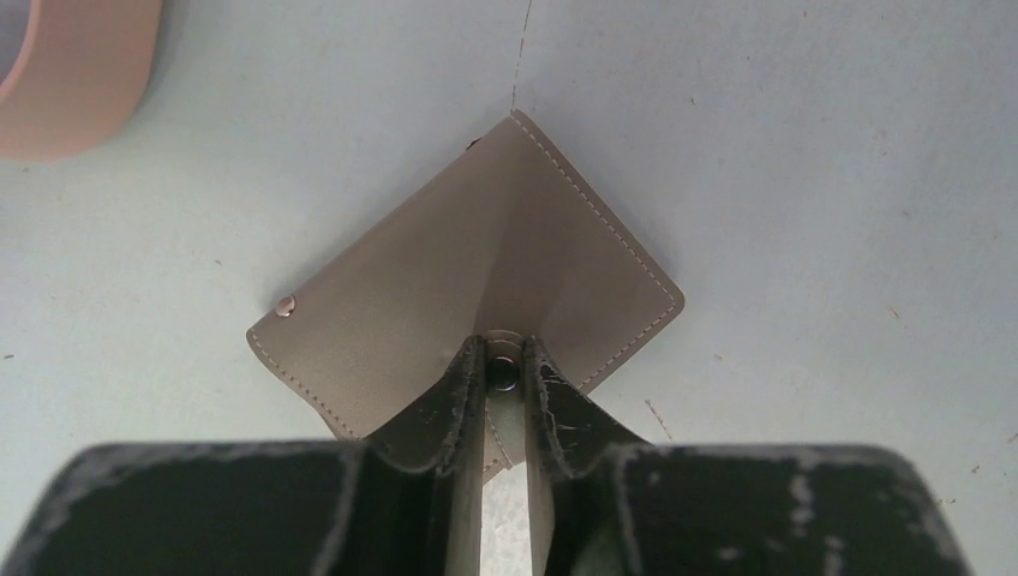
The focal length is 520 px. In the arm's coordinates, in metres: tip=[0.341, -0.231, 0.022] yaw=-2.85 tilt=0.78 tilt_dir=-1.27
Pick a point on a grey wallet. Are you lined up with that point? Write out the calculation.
Grey wallet: pixel (480, 264)
Spot straight below the gripper: (507, 341)
Offset right in the picture ≈ -0.007 m
Offset up in the picture ≈ 0.024 m
Picture right, in the arm's axes = (cos(yaw), sin(yaw)) = (cos(-2.85), sin(-2.85)) = (-0.958, -0.287)
Picture up, in the arm's axes = (-sin(yaw), cos(yaw)) = (0.287, -0.958)
Move = offset right × picture right + offset up × picture up = -0.007 × (-0.958, -0.287) + 0.024 × (0.287, -0.958) = (0.014, -0.021) m
New position = tip + move = (0.341, -0.231) + (0.014, -0.021) = (0.355, -0.252) m
Distance to move = √(0.014² + (-0.021)²) = 0.025 m
Lined up (within 0.02 m)? 0.025 ≥ 0.02, so no
